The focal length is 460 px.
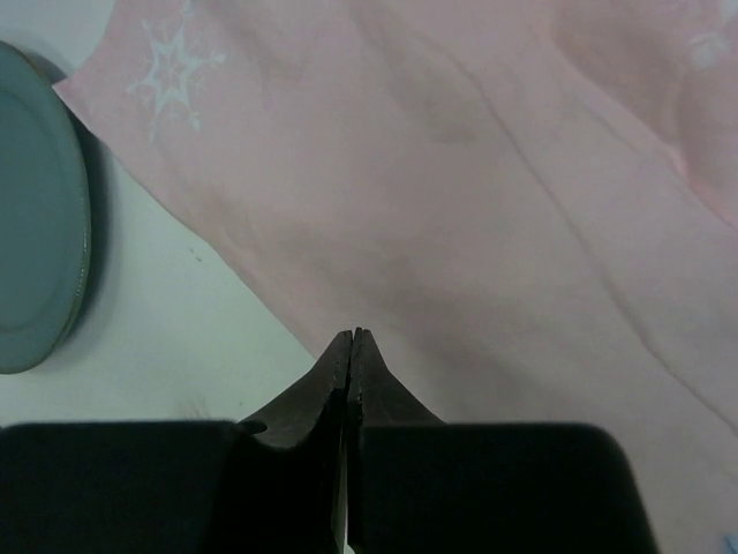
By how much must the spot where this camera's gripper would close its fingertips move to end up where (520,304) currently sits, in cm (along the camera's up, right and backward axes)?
(1.1, 6.0, -1.8)

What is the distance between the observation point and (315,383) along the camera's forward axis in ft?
0.321

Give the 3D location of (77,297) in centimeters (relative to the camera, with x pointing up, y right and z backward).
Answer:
(-1.0, -17.3, -26.5)

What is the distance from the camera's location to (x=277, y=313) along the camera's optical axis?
0.226 m

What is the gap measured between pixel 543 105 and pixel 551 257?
0.054 m

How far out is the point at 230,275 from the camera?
0.778 feet

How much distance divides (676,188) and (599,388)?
2.80 inches

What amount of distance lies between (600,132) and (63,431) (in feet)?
0.552

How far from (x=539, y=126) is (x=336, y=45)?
0.309ft

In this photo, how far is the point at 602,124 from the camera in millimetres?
153

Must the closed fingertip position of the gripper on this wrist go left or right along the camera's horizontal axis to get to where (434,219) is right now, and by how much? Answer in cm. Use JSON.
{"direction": "right", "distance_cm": 3.0}

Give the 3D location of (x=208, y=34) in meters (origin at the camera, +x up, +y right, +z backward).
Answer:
(0.122, -0.081, -0.224)

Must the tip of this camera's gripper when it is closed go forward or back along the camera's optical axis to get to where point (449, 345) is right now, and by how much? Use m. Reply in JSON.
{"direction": "forward", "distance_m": 0.039}

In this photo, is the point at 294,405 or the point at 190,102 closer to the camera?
the point at 294,405

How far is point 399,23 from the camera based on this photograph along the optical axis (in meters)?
0.181

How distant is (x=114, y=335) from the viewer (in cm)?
28.1

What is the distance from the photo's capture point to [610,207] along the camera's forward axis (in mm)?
154

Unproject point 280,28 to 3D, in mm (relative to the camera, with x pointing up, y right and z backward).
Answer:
(115, -41, -206)

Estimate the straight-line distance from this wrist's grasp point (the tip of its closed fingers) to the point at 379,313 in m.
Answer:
0.052

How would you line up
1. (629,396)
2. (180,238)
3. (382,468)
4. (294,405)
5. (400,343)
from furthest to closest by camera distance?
(180,238), (400,343), (629,396), (294,405), (382,468)

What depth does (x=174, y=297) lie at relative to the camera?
256mm

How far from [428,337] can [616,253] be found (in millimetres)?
78

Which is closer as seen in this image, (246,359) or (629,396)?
(629,396)

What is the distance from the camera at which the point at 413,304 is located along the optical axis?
7.58 inches

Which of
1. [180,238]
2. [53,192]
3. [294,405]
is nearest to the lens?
[294,405]

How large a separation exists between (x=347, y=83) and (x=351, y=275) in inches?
3.25

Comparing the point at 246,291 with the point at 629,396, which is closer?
the point at 629,396
